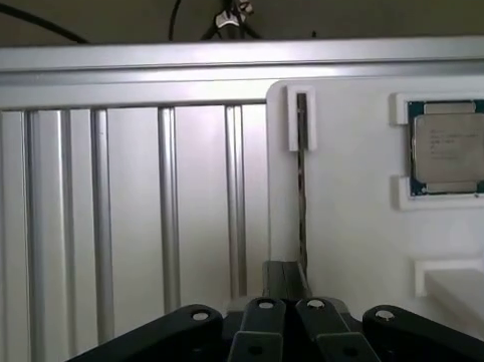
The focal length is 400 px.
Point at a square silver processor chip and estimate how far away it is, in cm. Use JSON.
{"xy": [451, 141], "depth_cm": 21.5}
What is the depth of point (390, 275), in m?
0.225
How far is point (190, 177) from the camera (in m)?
0.233
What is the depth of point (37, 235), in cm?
23.0
